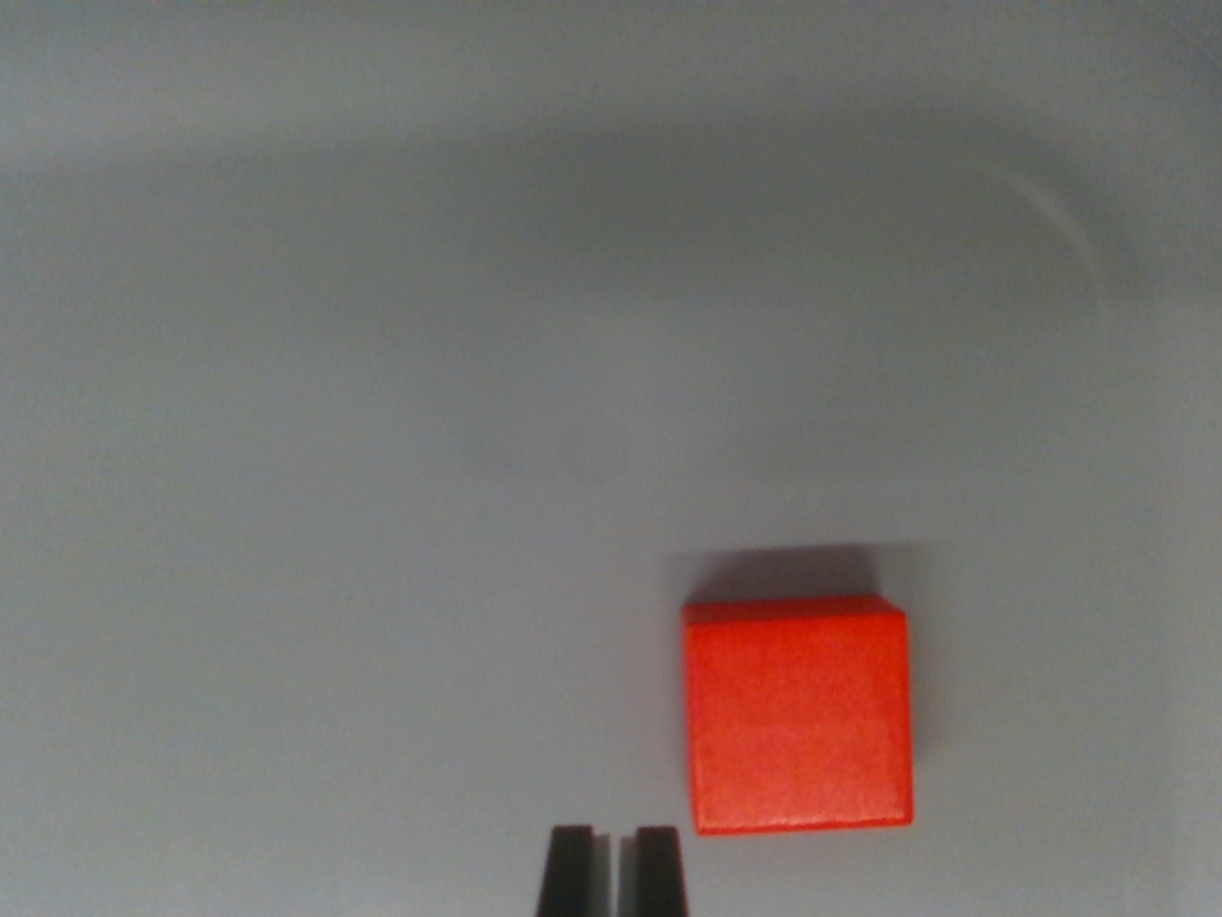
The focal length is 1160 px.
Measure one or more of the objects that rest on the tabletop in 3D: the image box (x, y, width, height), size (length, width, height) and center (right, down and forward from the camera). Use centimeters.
red cube: [684, 596, 229, 239]; [4.5, 4.5, 2.2]; [3.8, 5.3, 24.8] cm

